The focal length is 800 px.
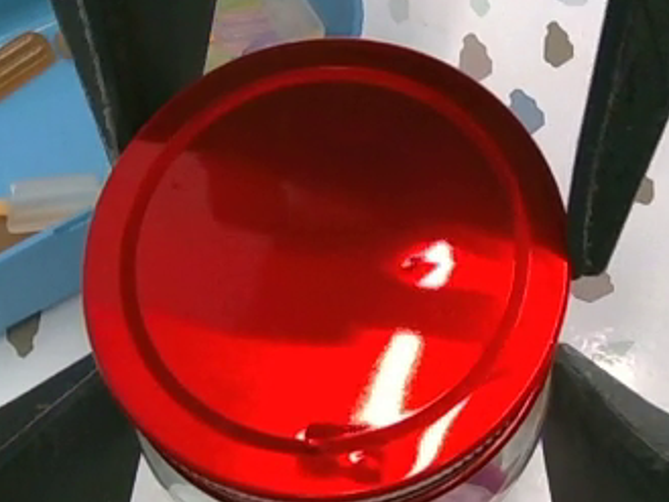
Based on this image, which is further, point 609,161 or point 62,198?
point 62,198

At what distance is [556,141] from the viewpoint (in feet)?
0.846

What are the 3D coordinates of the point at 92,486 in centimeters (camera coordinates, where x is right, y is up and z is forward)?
(-3.6, -3.5, 12.0)

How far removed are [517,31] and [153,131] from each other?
20.0 centimetres

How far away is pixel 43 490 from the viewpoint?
0.338 feet

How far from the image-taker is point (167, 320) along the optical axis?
0.316ft

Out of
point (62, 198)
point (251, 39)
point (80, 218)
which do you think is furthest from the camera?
point (251, 39)

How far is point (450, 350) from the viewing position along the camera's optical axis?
0.093 m

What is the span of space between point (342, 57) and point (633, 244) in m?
0.165

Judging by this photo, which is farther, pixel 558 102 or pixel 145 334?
pixel 558 102

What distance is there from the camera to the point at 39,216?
0.234m

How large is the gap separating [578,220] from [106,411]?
0.077 m

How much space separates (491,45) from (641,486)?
0.210 m

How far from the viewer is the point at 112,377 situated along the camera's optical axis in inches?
3.73

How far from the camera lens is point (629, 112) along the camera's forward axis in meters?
0.084

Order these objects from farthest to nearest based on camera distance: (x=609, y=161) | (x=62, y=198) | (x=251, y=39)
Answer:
1. (x=251, y=39)
2. (x=62, y=198)
3. (x=609, y=161)

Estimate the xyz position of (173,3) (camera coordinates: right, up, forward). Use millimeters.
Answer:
(-23, 35, 112)

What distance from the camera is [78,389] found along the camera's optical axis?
11.8 cm

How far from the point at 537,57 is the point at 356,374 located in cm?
20.7

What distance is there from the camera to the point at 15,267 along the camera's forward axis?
201mm

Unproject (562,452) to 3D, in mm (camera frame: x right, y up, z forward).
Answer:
(37, -32, 126)
